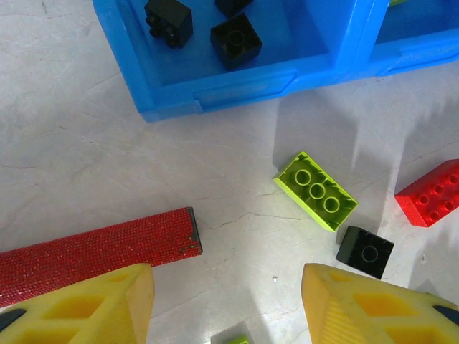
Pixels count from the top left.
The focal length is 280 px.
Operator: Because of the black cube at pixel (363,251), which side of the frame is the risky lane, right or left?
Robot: right
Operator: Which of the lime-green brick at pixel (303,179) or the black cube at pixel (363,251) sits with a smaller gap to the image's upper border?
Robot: the lime-green brick
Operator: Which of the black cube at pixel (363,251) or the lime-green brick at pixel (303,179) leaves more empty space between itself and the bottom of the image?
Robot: the lime-green brick
